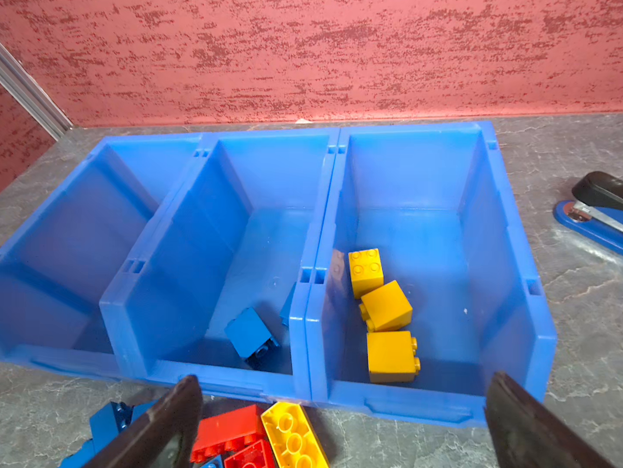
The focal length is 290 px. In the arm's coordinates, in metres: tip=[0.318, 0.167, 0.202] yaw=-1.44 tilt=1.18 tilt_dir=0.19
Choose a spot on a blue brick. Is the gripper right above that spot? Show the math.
Blue brick: pixel (250, 334)
Spot straight below the gripper: (376, 458)
Offset right in the picture ≈ -0.109 m
Offset up in the picture ≈ 0.085 m
Picture right, in the arm's axes = (cos(yaw), sin(yaw)) = (cos(-1.44), sin(-1.44)) = (0.130, -0.991)
Picture up, in the arm's axes = (-sin(yaw), cos(yaw)) = (0.991, 0.130)
Move = offset right · picture right + offset up · picture up = -0.109 · (0.130, -0.991) + 0.085 · (0.991, 0.130) = (0.070, 0.119) m
New position = tip + move = (0.318, 0.167) + (0.070, 0.119) = (0.388, 0.286) m
Length of the move = √(0.070² + 0.119²) = 0.138 m
Lined up (within 0.02 m)? 0.138 ≥ 0.02, so no
